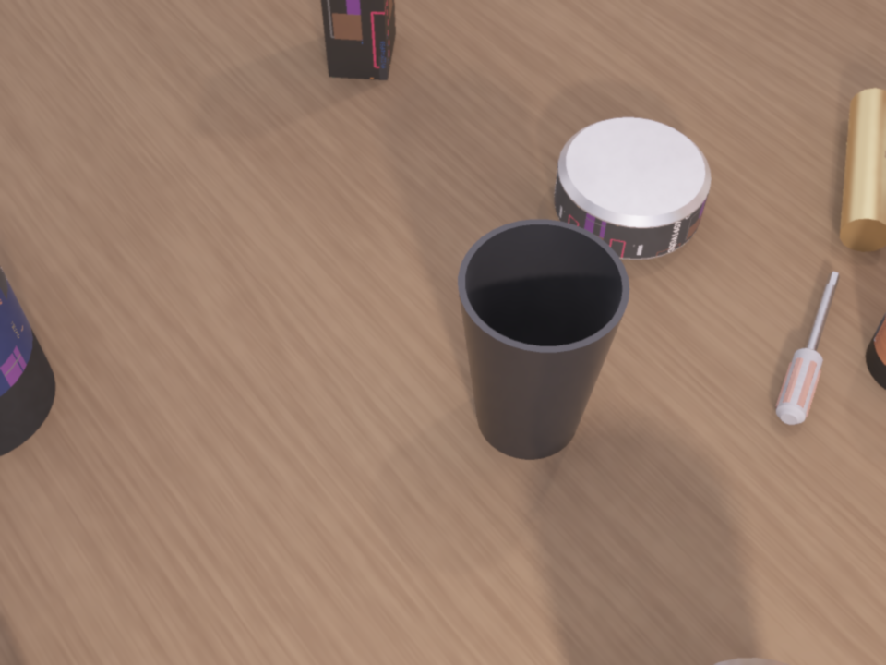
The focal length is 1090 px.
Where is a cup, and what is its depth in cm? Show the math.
Position in the image: (540, 308)
Opposite edges: (461, 307), (602, 365)
Apparent size = √((602 − 461)² + (365 − 307)²) = 152 px
Physical size ≈ 6.7 cm
Depth = focal length × physical size ÷ apparent size = 1090 × 6.7 ÷ 152 = 48.0 cm
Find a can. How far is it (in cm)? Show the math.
Position in the image: (633, 186)
Opposite edges: (557, 167), (704, 208)
Apparent size = √((704 − 557)² + (208 − 167)²) = 153 px
Physical size ≈ 8.3 cm
Depth = focal length × physical size ÷ apparent size = 1090 × 8.3 ÷ 153 = 59.1 cm
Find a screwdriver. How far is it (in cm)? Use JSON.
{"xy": [806, 365], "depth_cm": 54.9}
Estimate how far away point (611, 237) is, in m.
0.594
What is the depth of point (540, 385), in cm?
46.7
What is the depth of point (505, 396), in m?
0.484
